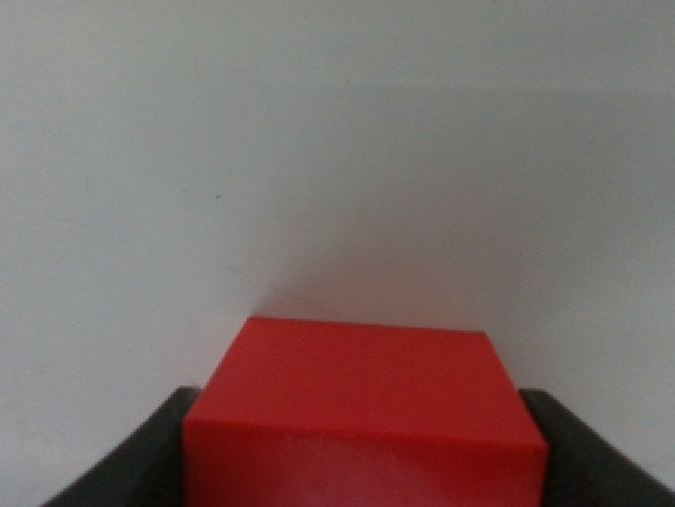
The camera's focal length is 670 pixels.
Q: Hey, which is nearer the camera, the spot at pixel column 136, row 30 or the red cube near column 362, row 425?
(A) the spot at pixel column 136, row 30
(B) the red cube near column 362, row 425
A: B
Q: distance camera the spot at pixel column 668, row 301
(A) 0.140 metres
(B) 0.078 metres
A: A
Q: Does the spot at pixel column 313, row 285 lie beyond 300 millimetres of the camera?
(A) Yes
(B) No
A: B
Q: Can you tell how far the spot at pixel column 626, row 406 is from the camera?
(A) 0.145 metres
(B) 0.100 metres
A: A
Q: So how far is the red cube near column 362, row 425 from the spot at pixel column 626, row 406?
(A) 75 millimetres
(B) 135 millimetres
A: A
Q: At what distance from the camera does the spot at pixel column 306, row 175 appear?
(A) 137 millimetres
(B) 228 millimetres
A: A
